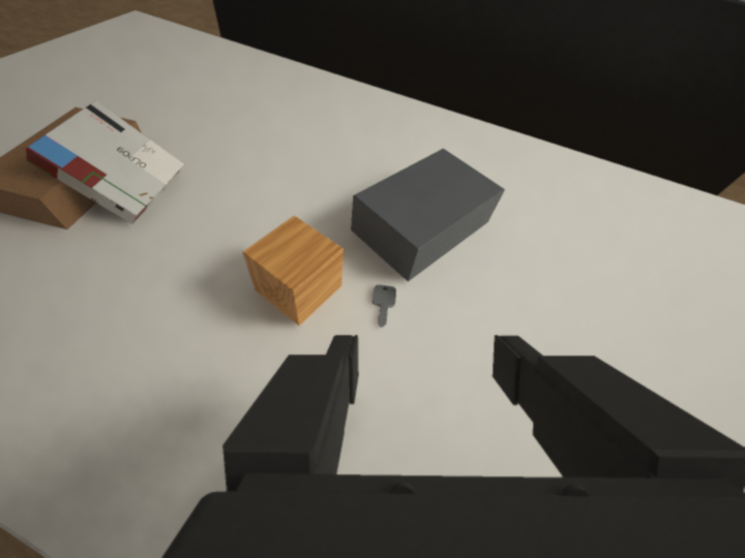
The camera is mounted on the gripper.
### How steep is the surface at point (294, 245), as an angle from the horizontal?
0 deg.

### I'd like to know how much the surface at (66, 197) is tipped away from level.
90 deg.

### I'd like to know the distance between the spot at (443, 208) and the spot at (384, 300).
9.1 centimeters.

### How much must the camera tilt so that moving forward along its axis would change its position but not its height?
54 deg.

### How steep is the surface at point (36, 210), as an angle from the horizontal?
90 deg.

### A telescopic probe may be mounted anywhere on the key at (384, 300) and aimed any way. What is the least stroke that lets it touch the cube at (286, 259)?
2.6 centimeters.

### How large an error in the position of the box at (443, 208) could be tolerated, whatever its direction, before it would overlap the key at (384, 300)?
1.4 centimeters.

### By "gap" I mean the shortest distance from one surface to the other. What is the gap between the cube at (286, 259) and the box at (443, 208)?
4.6 centimeters.

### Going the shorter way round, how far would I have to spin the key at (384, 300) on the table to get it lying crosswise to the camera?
84 deg.

